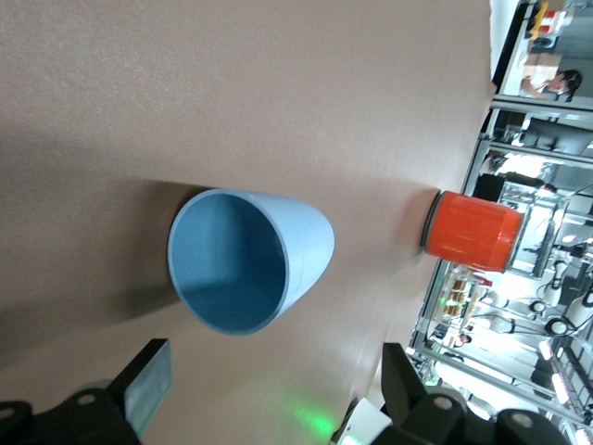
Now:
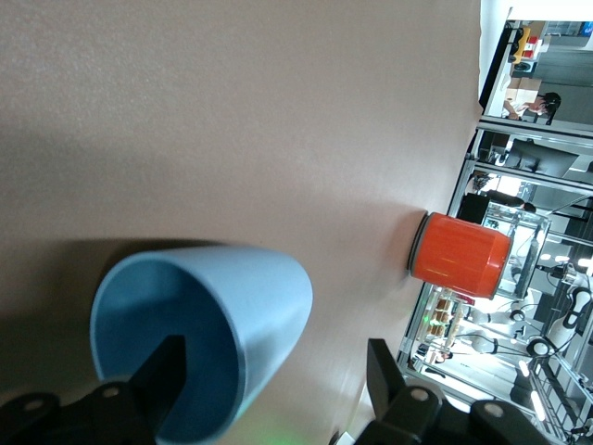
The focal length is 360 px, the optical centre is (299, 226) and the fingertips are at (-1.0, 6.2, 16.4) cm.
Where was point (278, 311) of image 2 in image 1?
[310, 248]
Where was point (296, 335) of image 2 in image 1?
[317, 275]
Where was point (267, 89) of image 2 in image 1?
[291, 76]
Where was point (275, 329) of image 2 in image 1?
[306, 261]
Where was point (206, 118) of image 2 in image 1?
[245, 101]
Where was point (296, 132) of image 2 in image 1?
[315, 112]
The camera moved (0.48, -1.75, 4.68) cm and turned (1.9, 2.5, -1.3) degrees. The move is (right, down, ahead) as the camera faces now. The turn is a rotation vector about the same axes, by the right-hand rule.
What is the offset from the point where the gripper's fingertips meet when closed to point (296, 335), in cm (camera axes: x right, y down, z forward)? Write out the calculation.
Match in image 1: (317, 275)
Lens distortion: small
Corrected for the turn = (317, 275) rotated by (-1.9, -2.5, 1.3) degrees = (300, 287)
Shift in y = 287 − 335 = -48 px
Pixels from centre = 287 − 226 = 61 px
Depth = (focal length × move down − pixels from centre × move ahead) / shift = (360 × (-1.75) − 61 × 4.68) / (-48) = (-630 − 285.48) / (-48) = -915.48 / (-48) = 19.1 cm
Right of the camera = (x − centre x) × depth / focal length = (296 − 299) × 19.1 / 360 = -0.2 cm
Down from the camera = (y − centre y) × depth / focal length = (335 − 226) × 19.1 / 360 = 5.8 cm
From the fingertips = (right, down, depth) − fingertips = (-0.2, 5.8, 19.1) − (-1.0, 6.2, 16.4) = (0.8, -0.4, 2.7) cm
If I closed now, would that point be between the fingertips? no
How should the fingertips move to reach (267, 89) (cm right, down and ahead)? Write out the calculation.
Match in image 1: (291, 76)
Lens distortion: small
Corrected for the turn = (291, 76) rotated by (-1.9, -2.5, 1.3) degrees = (279, 89)
Shift in x = 279 − 267 = 12 px
Pixels from centre = 279 − 299 = -20 px
Depth = (focal length × move right − pixels from centre × move ahead) / shift = (360 × 0.48 − (-20) × 4.68) / 12 = (172.8 − (-93.6)) / 12 = 266.4 / 12 = 22.2 cm
Right of the camera = (x − centre x) × depth / focal length = (267 − 299) × 22.2 / 360 = -2.0 cm
Down from the camera = (y − centre y) × depth / focal length = (89 − 226) × 22.2 / 360 = -8.4 cm
From the fingertips = (right, down, depth) − fingertips = (-2.0, -8.4, 22.2) − (-1.0, 6.2, 16.4) = (-1.0, -14.6, 5.8) cm
If I closed now, would that point be between the fingertips? no
